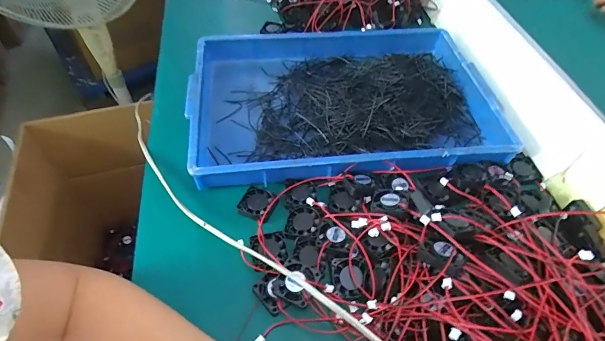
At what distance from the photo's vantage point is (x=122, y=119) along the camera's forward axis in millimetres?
860

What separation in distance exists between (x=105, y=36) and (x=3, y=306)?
0.958 meters

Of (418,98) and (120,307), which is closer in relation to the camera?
(120,307)

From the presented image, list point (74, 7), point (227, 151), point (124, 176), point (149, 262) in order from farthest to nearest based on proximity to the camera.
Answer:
point (124, 176)
point (74, 7)
point (227, 151)
point (149, 262)

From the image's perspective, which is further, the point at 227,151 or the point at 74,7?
the point at 74,7

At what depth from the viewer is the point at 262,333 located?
369 millimetres

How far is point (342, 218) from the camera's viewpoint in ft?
1.426

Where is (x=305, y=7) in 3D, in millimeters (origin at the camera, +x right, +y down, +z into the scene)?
(6, -316, 733)

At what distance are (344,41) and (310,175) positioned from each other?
304 millimetres

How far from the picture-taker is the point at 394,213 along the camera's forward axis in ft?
1.363

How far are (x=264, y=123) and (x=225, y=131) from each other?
0.191 feet

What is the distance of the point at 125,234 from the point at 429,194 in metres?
0.966

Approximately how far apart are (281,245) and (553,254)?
0.889ft

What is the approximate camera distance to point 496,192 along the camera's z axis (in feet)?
1.447

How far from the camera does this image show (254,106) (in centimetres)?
57.9

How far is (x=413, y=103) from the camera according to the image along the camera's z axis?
550 mm

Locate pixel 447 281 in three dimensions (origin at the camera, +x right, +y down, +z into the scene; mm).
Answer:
(129, 98, 336)

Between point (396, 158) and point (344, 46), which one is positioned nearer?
point (396, 158)

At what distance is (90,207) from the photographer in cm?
104.8

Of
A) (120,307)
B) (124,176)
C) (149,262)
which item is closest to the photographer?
(120,307)

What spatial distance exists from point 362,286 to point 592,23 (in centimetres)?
82.5

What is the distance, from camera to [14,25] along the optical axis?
70.43 inches

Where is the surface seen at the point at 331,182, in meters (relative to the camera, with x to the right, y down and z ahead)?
(0.037, 0.015, 0.479)
